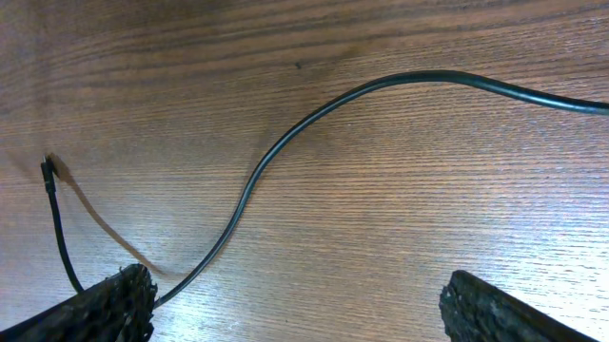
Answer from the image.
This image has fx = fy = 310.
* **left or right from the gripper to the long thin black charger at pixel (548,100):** right
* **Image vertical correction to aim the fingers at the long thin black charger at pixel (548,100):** up
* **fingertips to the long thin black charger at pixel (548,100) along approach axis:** 7.6 cm
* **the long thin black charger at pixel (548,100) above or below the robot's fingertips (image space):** above
